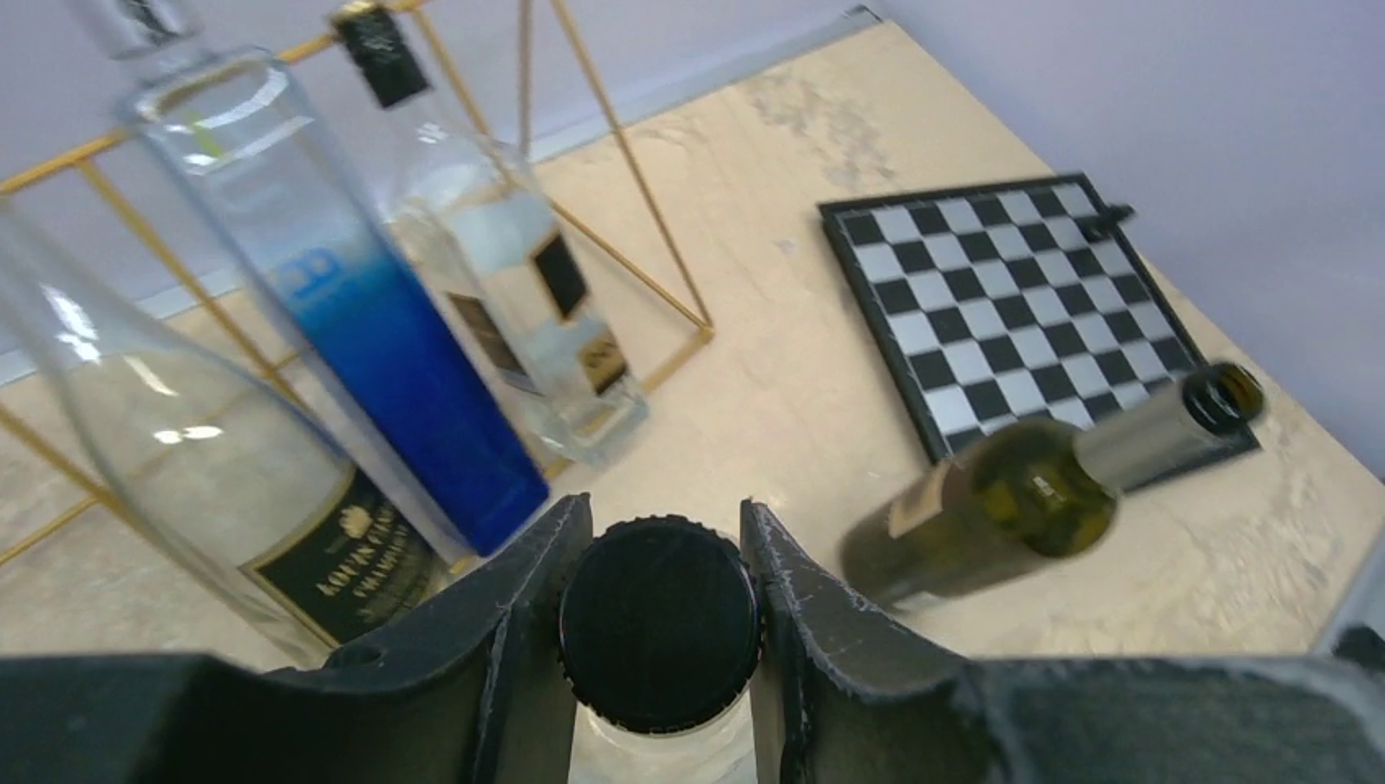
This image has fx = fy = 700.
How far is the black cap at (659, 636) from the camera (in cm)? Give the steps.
Physical size ~ 2.7 cm
Edges: (659, 516), (659, 732)
Size in the image = 732 - 516 = 216 px
Distance from the camera = focal length * physical size / size in the image = 700 * 2.7 / 216 = 8.8 cm
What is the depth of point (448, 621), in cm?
8.4
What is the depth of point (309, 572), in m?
0.318
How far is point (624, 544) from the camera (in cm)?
9.5
